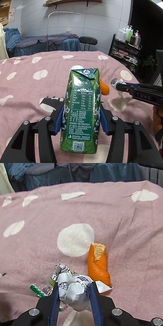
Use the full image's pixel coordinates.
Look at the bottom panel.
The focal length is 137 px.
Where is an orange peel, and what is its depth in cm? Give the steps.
Pixel: (98, 265)
Endpoints: (87, 267), (107, 264)
Size in the image = sqrt((107 - 87)^2 + (267 - 264)^2) = 20 px
Actual size: about 3.3 cm
Distance from the camera = focal length * actual size / size in the image = 137 * 3.3 / 20 = 22.6 cm
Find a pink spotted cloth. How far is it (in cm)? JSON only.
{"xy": [139, 220], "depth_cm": 22.0}
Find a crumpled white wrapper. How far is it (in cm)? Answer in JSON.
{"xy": [72, 292], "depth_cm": 11.9}
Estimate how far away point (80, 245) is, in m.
0.24
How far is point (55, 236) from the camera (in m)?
0.27
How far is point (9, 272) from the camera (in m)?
0.22
